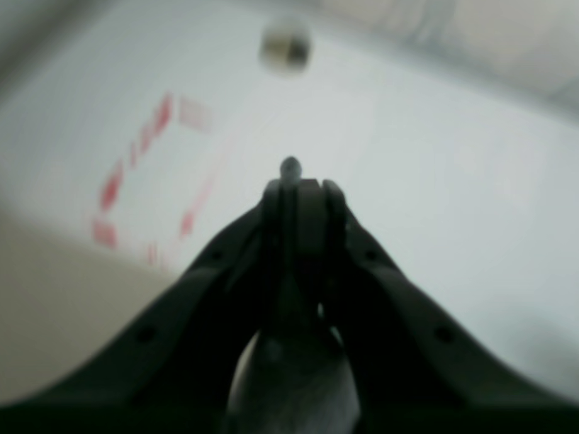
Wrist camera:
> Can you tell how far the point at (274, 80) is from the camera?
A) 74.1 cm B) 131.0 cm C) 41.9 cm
C
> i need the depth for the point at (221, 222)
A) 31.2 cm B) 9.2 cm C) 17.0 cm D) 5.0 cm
A
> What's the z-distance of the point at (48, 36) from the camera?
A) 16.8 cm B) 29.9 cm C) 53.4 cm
C
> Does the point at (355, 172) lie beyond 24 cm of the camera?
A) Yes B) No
A
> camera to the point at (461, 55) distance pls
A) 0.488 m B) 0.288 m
A
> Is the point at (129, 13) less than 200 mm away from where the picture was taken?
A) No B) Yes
A
